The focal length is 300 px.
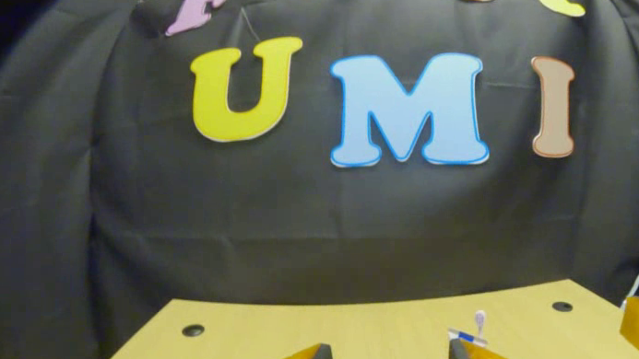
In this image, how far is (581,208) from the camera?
571 mm

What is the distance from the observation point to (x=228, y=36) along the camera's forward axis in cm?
70.8

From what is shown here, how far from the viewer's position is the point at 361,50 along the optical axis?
2.148 ft

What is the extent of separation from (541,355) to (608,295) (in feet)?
1.672

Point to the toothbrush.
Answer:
[479,319]

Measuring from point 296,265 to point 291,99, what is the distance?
0.466m

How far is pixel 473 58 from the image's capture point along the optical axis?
62.2 cm

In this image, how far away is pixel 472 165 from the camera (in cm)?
64.6

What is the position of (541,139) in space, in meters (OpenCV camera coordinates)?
(0.556, -0.146, 0.602)

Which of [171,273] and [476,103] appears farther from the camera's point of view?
[171,273]

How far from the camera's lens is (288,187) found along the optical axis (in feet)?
2.348

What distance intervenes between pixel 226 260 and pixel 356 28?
0.751 meters

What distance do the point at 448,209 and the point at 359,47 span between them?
1.667 feet

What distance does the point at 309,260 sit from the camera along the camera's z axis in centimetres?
72.3

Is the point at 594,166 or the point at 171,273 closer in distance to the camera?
the point at 594,166

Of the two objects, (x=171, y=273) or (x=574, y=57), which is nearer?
(x=574, y=57)

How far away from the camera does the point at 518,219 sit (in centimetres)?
63.3

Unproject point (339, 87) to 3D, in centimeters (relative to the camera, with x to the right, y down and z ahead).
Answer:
(3.7, -24.8, 67.5)
